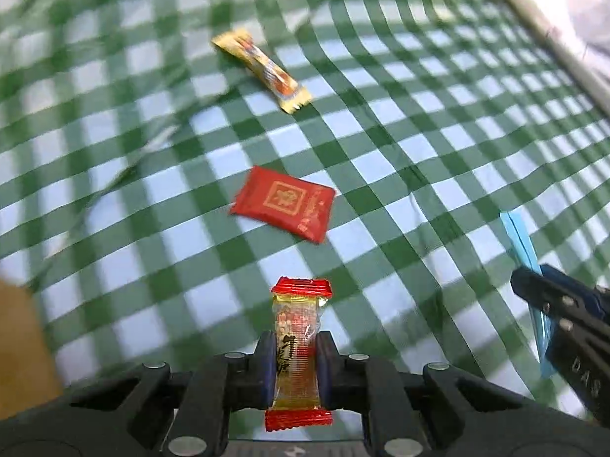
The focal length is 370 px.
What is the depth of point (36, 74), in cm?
26.0
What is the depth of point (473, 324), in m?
0.259
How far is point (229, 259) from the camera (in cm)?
27.6
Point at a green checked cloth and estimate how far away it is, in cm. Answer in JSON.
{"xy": [432, 129], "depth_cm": 35.3}
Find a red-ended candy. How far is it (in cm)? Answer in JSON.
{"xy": [300, 356], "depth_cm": 14.3}
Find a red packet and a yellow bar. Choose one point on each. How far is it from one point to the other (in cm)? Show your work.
Red packet: at (284, 203), depth ≈ 29.5 cm
Yellow bar: at (261, 69), depth ≈ 33.5 cm
Offset across the image ≈ 14.5 cm
Depth offset = 33.5 - 29.5 = 4.0 cm
Distance = sqrt(offset across the image^2 + depth offset^2) = sqrt(14.5^2 + 4.0^2) = 15.0 cm
